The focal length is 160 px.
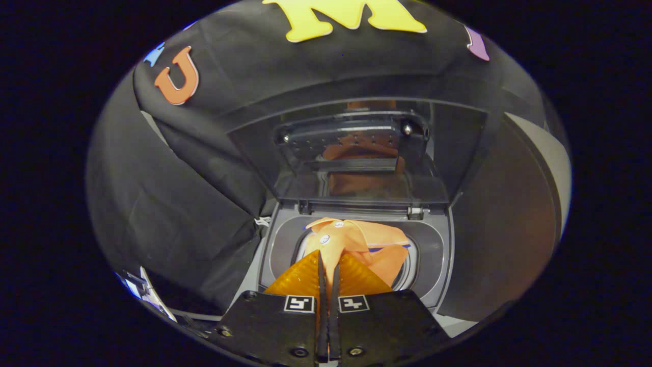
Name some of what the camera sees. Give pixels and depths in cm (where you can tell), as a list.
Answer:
- orange garment (356, 241)
- lid (356, 153): 20.7 cm
- washing machine (282, 245): 31.5 cm

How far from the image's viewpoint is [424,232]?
0.814 feet

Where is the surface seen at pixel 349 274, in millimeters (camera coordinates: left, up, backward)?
(-13, -72, -99)

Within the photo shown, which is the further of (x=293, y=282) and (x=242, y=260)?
(x=242, y=260)

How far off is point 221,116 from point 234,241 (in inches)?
38.33

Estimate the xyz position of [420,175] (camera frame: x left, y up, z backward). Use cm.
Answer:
(-13.0, 1.7, -21.2)

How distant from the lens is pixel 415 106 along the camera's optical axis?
139 millimetres

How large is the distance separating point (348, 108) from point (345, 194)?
170mm

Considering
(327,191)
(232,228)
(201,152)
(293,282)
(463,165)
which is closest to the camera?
(293,282)

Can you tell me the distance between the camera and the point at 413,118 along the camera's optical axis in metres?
0.151

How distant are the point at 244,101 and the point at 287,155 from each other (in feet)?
1.317

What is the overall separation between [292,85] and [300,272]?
504mm

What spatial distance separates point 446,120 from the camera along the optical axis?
0.136 meters

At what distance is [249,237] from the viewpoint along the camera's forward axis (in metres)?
1.106

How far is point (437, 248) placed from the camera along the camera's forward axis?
8.55 inches

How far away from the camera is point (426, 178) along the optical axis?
21.3 centimetres

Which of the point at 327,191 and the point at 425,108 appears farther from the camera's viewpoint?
the point at 327,191

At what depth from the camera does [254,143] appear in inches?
8.83
